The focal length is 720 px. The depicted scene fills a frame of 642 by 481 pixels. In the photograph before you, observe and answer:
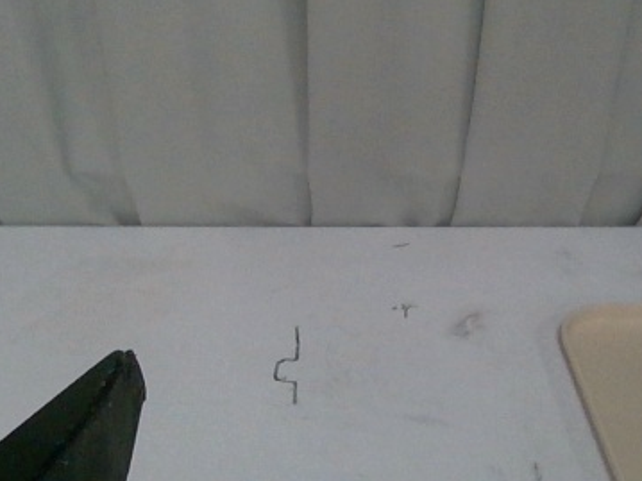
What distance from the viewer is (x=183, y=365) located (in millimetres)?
478

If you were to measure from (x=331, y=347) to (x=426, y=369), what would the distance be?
2.58 inches

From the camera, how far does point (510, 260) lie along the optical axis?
0.57 m

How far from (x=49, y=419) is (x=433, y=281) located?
481mm

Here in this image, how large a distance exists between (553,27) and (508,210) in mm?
165

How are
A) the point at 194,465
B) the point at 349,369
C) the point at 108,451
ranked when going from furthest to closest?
1. the point at 349,369
2. the point at 194,465
3. the point at 108,451

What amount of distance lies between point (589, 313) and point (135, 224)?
1.232 feet

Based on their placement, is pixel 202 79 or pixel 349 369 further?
pixel 202 79

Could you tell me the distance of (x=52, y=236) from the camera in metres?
0.61

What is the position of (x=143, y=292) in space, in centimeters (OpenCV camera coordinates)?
(-13.3, 3.9, 54.5)

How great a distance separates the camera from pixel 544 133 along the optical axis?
0.54 m

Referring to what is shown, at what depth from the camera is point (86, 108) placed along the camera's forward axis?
54.0 cm

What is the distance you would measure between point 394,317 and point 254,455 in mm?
151

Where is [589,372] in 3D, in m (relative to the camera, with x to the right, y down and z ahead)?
(0.175, 0.086, 0.460)

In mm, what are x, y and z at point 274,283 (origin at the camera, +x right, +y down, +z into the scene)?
(-35, 33, 552)

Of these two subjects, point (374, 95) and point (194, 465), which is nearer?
point (194, 465)

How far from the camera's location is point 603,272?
55.5cm

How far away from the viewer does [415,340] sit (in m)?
0.49

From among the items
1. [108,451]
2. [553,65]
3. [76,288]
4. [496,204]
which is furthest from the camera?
[496,204]

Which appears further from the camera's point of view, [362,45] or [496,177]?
[496,177]

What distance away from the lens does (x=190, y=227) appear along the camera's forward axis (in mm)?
620

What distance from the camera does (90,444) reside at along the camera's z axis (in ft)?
0.28

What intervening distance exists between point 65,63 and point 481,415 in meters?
0.38
